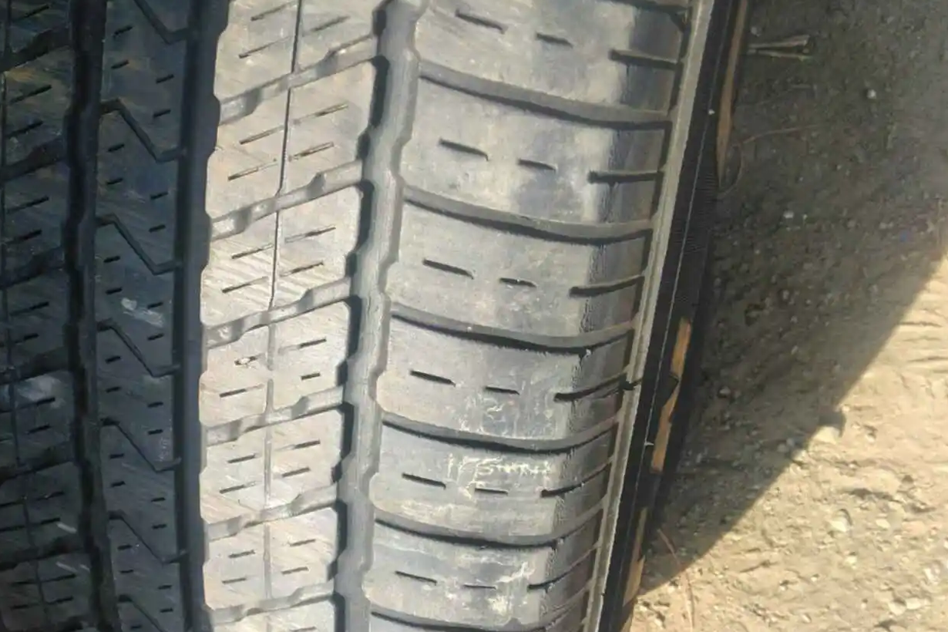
Report the longest visible dimension of the tread block at column 529, row 161. (in centimetres) A rough figure will do.

6cm

Let me know the depth of the tread block at column 529, row 161. (in centimetres) A rough figure will do.

38cm

